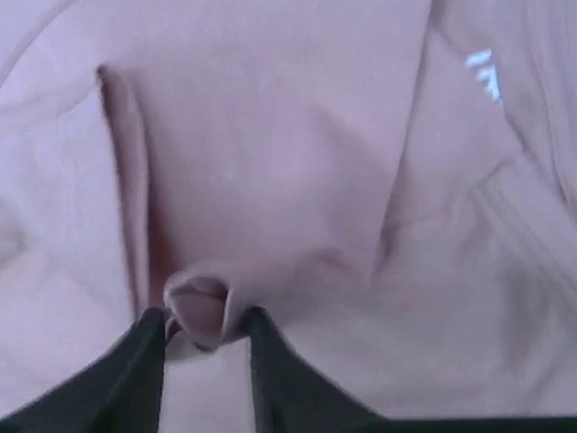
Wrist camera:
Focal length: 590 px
Prompt: how far is pixel 412,61 from pixel 436,220 in real life
Response: 5.1 cm

Prompt: how far is pixel 234,226 from pixel 60,84 in real life
Response: 8.6 cm

Prompt: how far is pixel 369,98 from pixel 79,183 in real life
Response: 10.3 cm

Prompt: What depth would a depth sensor at the camera report for pixel 412,61?
Response: 18.9 cm

Prompt: How far from the camera would you say pixel 436,220 is?
Response: 19.3 cm

Prompt: How far does pixel 198,198 lie from the point of view of this shot?
Response: 20.8 cm

Prompt: Please report the distance between the lens and pixel 369,98.
Response: 19.4 cm

